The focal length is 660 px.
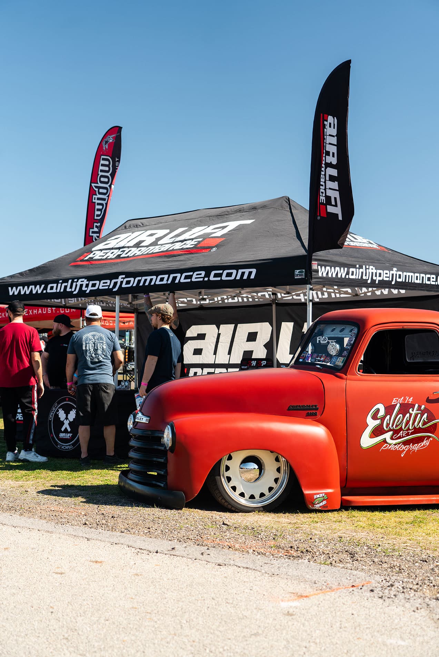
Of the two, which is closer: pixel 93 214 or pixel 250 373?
pixel 250 373

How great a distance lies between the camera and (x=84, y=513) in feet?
18.1

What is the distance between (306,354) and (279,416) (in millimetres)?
979

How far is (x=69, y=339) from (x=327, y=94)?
5.06 meters

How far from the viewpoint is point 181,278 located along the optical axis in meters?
9.84

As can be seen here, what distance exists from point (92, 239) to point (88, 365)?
32.1 feet

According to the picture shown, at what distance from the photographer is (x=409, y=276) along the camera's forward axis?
10.3 m

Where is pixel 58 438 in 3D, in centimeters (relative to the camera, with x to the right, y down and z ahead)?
(-219, 150, 902)

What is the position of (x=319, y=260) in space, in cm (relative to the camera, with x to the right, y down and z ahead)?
(138, -93, 912)

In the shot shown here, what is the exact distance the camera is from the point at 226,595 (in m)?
3.43

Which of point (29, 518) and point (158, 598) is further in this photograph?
point (29, 518)

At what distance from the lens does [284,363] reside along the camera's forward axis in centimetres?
1399

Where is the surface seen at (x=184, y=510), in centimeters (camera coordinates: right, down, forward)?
(-30, 155, 565)

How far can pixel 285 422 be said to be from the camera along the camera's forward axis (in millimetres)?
5613

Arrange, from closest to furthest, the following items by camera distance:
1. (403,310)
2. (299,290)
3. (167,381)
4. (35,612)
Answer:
(35,612) < (403,310) < (167,381) < (299,290)

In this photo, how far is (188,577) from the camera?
374 cm

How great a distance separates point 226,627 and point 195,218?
10.7 meters

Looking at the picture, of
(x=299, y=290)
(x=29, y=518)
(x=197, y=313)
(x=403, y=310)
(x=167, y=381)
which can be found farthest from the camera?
(x=197, y=313)

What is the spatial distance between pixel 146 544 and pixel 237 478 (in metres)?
1.36

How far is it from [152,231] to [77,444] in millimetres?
5359

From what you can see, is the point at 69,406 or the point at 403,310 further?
the point at 69,406

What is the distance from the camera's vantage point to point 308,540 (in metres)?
4.69

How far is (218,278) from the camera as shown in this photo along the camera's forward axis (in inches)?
376
